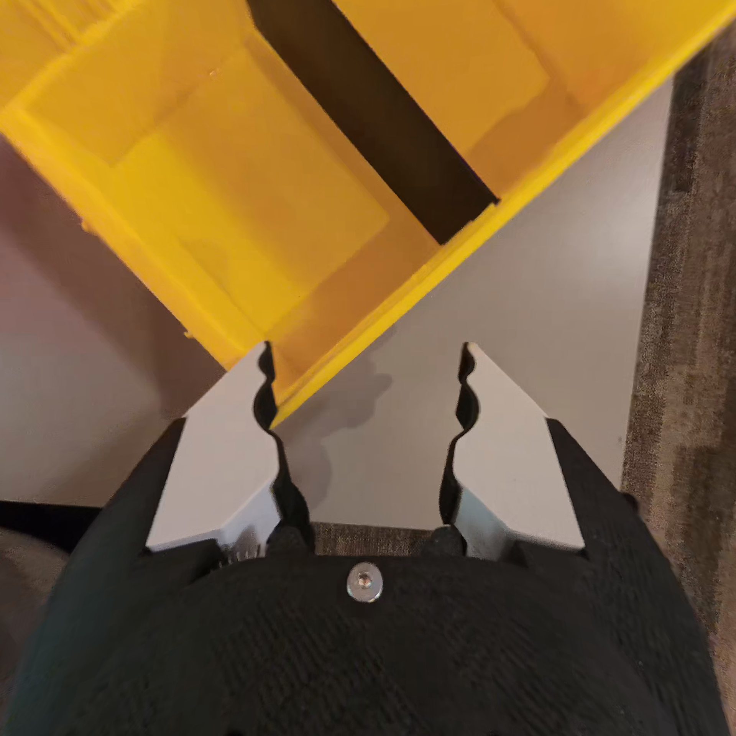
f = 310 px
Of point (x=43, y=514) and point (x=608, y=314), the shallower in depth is point (x=608, y=314).
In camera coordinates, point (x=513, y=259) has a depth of 0.214 meters.
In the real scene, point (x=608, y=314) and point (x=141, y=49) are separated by 0.319 meters, point to point.
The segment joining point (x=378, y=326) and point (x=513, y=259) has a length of 0.139 meters.
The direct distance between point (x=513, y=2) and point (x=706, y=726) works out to 0.305 meters.
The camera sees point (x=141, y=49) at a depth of 0.161 meters.
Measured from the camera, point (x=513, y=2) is 0.185 meters away.
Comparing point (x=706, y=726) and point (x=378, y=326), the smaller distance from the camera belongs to point (x=706, y=726).
